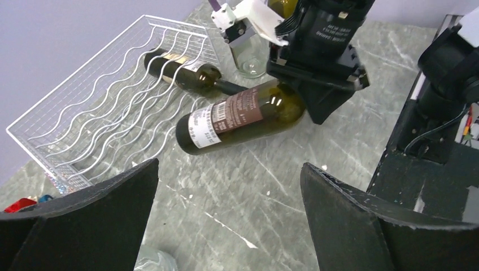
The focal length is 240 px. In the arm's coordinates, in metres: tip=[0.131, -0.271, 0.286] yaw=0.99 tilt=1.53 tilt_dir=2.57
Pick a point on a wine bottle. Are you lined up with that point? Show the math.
Wine bottle: at (198, 75)
Going straight down, the gripper lands at: (272, 255)
Offset right in the image ≈ -0.124 m
Offset up in the image ≈ 0.342 m
Image right, in the arm's axes = (cos(yaw), sin(yaw)) = (cos(0.99), sin(0.99)) = (0.549, 0.836)
Image up, in the arm's axes = (-sin(yaw), cos(yaw)) = (-0.836, 0.549)
Move = offset right × image right + offset up × image up = -0.124 × (0.549, 0.836) + 0.342 × (-0.836, 0.549) = (-0.354, 0.084) m
New position = tip + move = (0.131, -0.271) + (-0.354, 0.084) = (-0.223, -0.187) m
Length of the move = √((-0.354)² + 0.084²) = 0.364 m
Lined up (within 0.02 m)? 0.364 ≥ 0.02, so no
